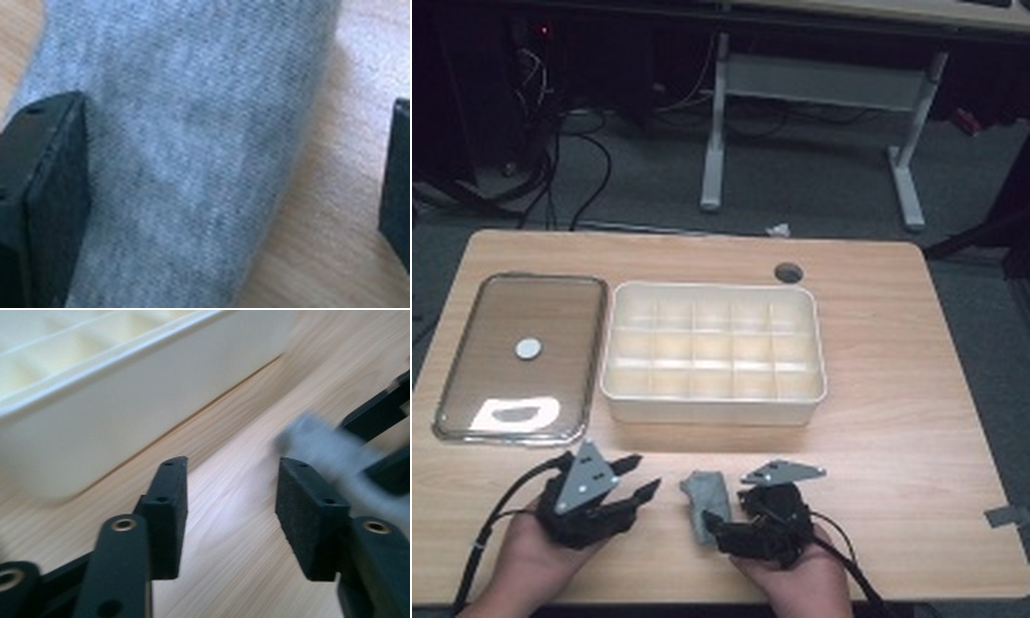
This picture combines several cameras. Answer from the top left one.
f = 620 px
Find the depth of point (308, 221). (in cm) 11.5
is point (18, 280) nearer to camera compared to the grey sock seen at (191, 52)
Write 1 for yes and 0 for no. 1
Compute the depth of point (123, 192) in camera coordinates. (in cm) 9.0
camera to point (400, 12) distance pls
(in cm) 12.5
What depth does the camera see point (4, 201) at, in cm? 6.4
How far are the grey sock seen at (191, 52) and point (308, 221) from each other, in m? 0.044
